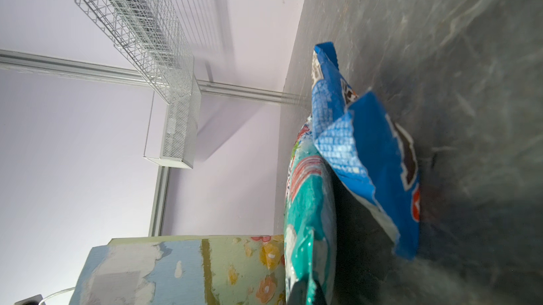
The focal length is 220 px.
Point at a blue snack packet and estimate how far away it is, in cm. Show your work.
Position in the image: (365, 146)
Edge pixels: (335, 173), (398, 125)
Size in the image = √((398 - 335)² + (173 - 125)²) = 79 px
Actual size ≈ 2.6 cm
Depth = focal length · actual size / size in the image = 220 · 2.6 / 79 = 7.2 cm
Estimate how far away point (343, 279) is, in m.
0.16
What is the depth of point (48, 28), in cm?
61.0
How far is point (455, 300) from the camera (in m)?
0.07
